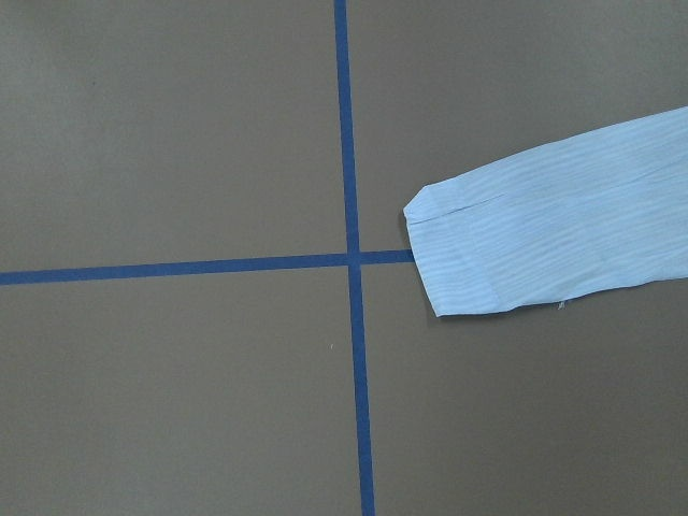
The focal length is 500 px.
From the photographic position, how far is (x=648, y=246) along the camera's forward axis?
0.389 metres

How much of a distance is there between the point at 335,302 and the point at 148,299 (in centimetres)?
14.7

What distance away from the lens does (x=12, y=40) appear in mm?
421

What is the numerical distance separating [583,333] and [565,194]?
11.0 cm

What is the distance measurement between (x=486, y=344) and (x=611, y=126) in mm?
203

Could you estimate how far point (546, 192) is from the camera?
1.298ft

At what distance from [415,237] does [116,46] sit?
0.970 feet

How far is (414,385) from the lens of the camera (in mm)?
382

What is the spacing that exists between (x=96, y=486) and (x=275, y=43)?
0.378m

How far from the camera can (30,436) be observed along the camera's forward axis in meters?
0.383

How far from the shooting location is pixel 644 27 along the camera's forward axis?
411mm

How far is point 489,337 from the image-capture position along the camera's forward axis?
0.385 meters

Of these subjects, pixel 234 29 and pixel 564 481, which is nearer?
pixel 564 481

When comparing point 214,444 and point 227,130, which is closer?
point 214,444

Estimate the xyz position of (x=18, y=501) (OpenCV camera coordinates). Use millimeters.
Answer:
(-248, 184, 378)

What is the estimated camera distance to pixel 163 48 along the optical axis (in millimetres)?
417

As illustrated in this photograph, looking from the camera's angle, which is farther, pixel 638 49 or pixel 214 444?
pixel 638 49

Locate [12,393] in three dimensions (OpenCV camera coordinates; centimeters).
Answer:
(-25.9, 10.4, 38.7)

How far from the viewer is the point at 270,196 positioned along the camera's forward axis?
40.1cm

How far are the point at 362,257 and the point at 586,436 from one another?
21.6 centimetres

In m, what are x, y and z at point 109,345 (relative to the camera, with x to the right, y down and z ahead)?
(-0.184, 0.066, 0.390)
